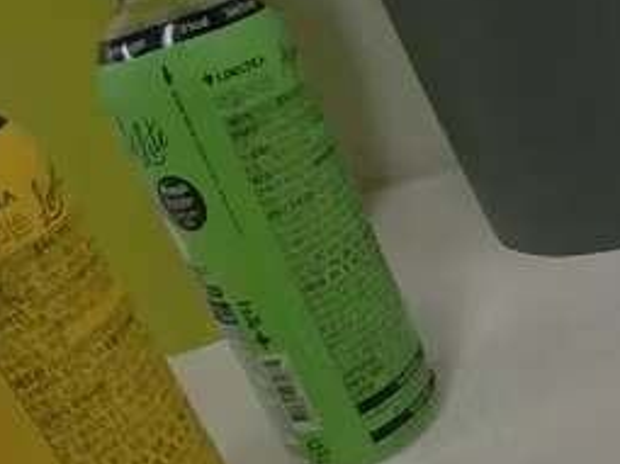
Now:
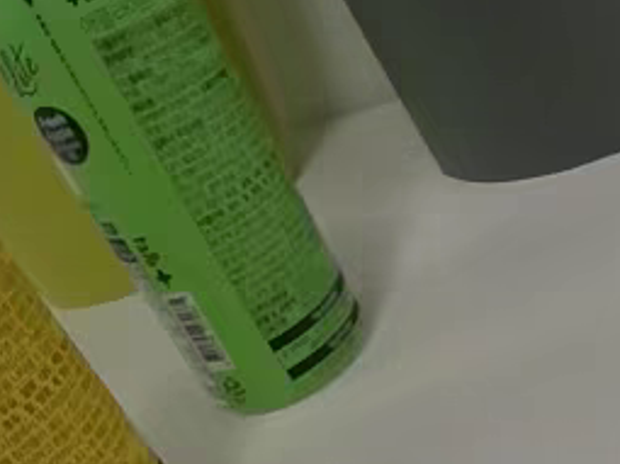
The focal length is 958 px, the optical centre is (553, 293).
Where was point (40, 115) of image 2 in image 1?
[163, 184]
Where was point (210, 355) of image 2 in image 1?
[298, 416]
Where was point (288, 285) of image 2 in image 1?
[377, 352]
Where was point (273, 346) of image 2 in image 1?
[360, 409]
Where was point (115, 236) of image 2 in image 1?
[219, 299]
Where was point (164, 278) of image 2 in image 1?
[262, 340]
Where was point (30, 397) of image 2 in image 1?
[159, 453]
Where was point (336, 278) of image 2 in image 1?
[418, 346]
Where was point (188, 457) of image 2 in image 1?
out of view
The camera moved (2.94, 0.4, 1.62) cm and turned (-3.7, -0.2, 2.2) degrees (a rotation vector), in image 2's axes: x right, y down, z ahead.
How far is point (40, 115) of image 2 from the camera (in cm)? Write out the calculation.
In image 1: (163, 184)
Lens distortion: too large to triangulate
Estimated depth ≈ 28.2 cm
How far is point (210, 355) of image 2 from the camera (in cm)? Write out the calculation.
In image 1: (298, 416)
Lens distortion: small
Without the rotation = (298, 416) rotated by (3.7, 0.2, -2.2) degrees = (307, 363)
Disparity in x = 307 - 210 = 97 px
Pixels from centre = 307 - 553 = -246 px
Depth = (focal length · move right - pixels from centre · move ahead) / disparity = (958 · 2.94 - (-246) · 1.62) / 97 = (2816.52 - (-398.52)) / 97 = 3215.04 / 97 = 33.1 cm
